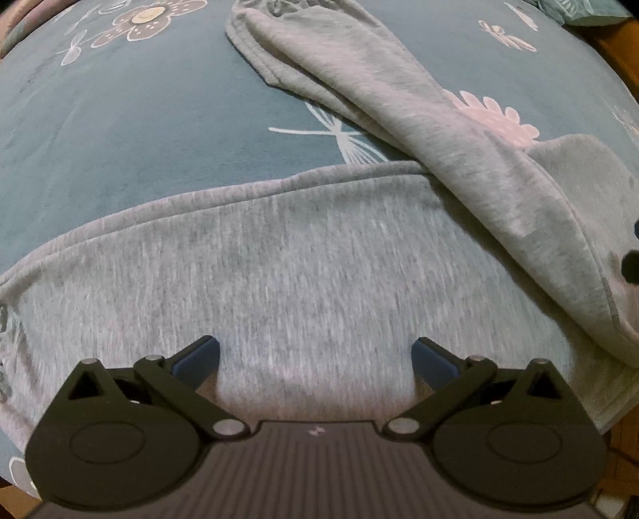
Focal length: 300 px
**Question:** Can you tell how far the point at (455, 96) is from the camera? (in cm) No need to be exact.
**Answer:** About 20 cm

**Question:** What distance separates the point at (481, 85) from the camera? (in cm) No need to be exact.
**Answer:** About 22 cm

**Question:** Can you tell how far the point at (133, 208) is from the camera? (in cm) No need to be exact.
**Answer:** About 15 cm

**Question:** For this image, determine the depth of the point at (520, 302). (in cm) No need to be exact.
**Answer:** About 15 cm

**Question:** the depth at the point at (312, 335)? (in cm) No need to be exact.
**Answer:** About 14 cm

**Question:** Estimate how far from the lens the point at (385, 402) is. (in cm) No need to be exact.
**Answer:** About 13 cm

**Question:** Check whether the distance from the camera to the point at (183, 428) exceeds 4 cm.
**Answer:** Yep

